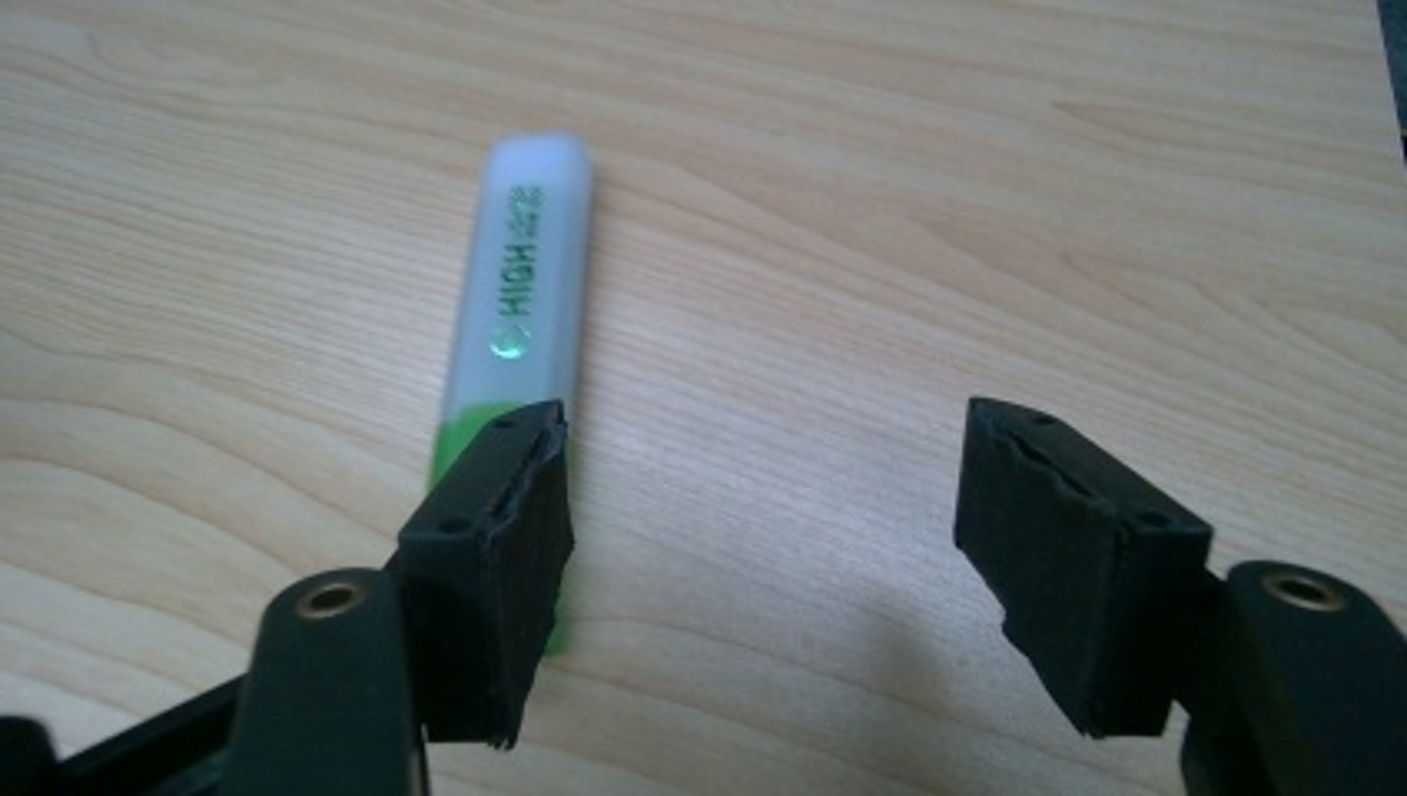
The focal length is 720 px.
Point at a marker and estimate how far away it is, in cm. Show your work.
Position in the image: (522, 283)
Edges: (459, 301), (583, 323)
Apparent size = √((583 − 459)² + (323 − 301)²) = 126 px
Real size ≈ 2.5 cm
Depth = focal length × real size / apparent size = 720 × 2.5 / 126 = 14.3 cm
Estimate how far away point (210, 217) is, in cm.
18.1
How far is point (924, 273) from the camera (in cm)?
16.2
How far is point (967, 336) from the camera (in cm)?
15.2
